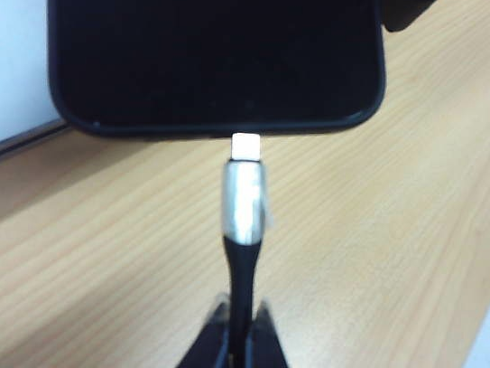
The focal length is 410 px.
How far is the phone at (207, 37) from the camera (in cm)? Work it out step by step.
Physical size ~ 7.7 cm
Opposite edges: (48, 37), (381, 37)
Apparent size = 381 - 48 = 333 px
Depth = focal length * physical size / apparent size = 410 * 7.7 / 333 = 9.5 cm
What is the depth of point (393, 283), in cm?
21.4
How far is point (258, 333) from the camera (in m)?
0.083
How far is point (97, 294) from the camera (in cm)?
14.4
